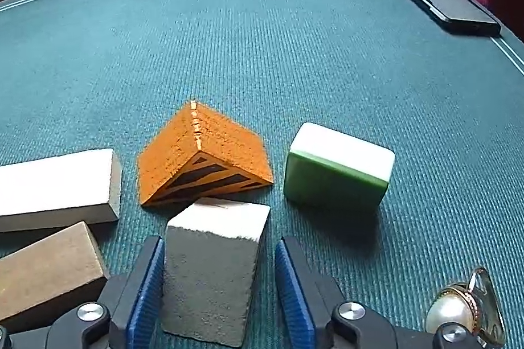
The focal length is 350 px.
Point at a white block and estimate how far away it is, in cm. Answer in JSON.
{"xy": [55, 191], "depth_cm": 14.0}
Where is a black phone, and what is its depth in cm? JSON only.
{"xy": [450, 6], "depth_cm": 25.5}
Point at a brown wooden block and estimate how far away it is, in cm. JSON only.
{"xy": [36, 284], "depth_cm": 11.3}
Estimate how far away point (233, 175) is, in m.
0.14
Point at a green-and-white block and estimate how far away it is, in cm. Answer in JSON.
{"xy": [330, 168], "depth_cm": 12.3}
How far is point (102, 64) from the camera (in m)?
0.23
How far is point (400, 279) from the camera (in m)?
0.12
